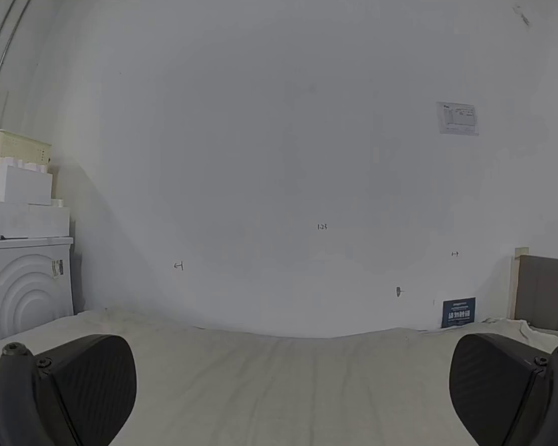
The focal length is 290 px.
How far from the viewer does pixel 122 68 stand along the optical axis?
4.289 ft

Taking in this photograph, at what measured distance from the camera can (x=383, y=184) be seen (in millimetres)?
1154

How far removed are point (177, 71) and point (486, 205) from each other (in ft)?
5.441

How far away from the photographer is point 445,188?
1122mm

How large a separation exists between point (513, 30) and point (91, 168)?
2.609 m

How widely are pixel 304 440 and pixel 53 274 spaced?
1.270m

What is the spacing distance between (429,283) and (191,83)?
57.56 inches

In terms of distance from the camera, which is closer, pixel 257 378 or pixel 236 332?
pixel 257 378

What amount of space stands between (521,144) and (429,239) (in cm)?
74.7

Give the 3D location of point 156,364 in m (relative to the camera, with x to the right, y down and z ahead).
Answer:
(-0.383, 0.448, 0.778)

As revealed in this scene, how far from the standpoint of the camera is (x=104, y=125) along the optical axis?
51.79 inches

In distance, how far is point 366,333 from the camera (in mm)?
1120

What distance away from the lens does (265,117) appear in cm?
121.1

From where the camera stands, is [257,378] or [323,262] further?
[323,262]

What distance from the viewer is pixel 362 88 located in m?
1.163

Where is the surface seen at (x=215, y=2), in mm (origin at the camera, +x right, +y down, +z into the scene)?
(-375, -1215, 1243)

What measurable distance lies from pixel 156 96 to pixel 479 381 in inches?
61.15

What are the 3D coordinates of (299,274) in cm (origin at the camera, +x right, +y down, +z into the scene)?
(8.4, 21.6, 119.0)

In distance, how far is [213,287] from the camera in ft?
4.038

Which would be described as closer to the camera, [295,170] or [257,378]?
[257,378]

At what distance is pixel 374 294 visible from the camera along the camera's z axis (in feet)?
3.784
